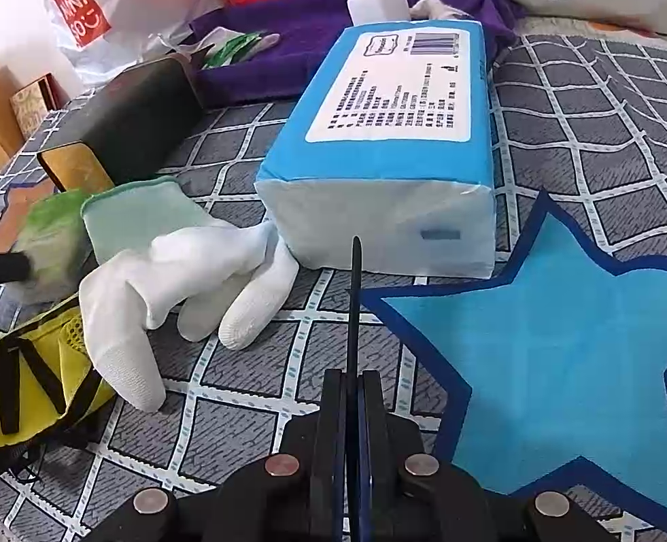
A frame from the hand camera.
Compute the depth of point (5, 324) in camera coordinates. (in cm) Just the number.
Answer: 22.7
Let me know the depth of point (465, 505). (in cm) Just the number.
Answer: 6.4
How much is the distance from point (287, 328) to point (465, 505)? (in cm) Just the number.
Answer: 11.7
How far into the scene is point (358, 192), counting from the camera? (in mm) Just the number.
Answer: 146
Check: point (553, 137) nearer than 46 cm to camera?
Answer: yes
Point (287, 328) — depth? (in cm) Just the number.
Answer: 17.1
